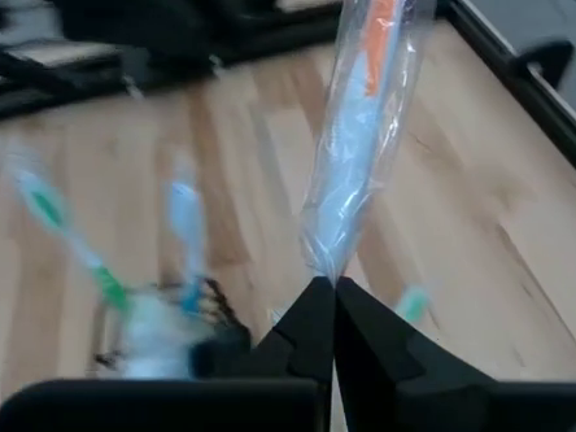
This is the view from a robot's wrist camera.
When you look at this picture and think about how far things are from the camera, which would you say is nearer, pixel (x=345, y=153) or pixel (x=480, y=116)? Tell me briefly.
pixel (x=345, y=153)
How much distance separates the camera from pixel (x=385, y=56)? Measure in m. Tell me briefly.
0.108 metres or so.
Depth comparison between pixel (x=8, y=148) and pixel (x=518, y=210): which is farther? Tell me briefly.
pixel (x=8, y=148)
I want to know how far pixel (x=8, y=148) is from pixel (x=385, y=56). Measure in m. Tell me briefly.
About 0.530 metres apart.
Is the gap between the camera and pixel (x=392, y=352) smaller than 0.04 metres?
No.
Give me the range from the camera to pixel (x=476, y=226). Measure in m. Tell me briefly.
0.372 metres.
